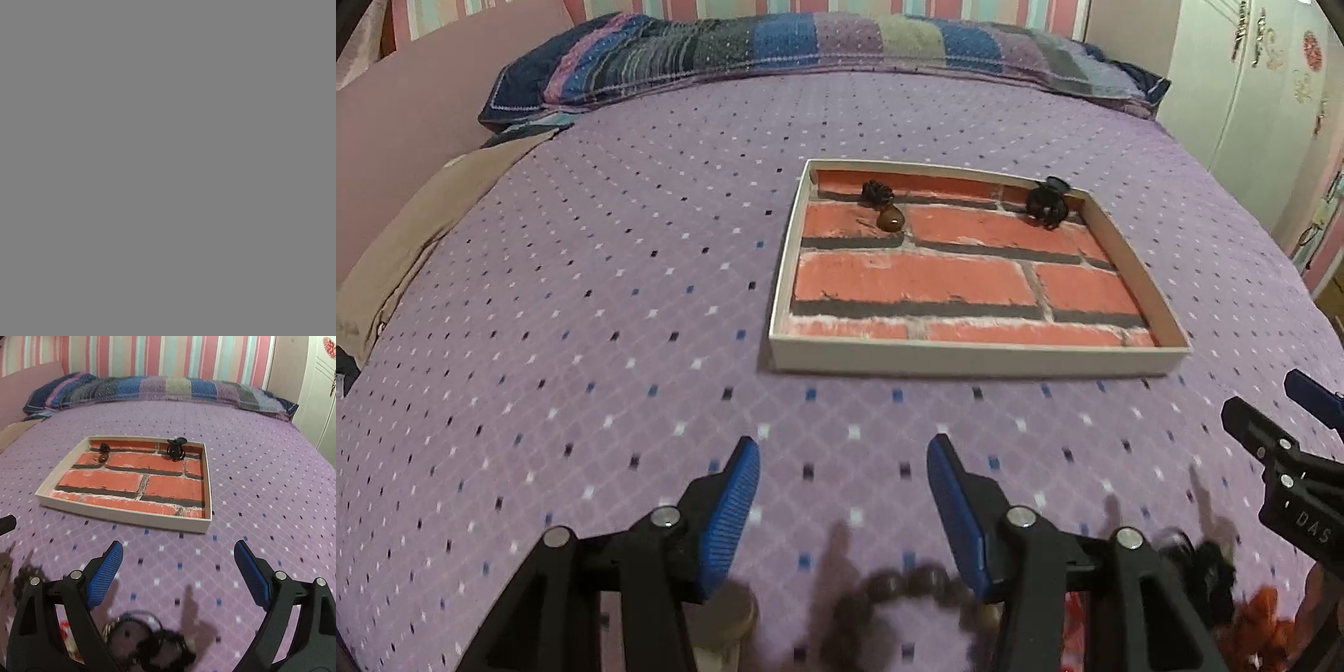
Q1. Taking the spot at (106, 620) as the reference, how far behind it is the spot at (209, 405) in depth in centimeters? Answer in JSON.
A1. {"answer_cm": 65.3}

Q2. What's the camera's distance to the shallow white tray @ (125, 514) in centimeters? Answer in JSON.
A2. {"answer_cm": 22.9}

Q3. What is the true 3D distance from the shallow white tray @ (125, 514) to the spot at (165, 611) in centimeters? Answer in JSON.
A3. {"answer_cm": 14.4}

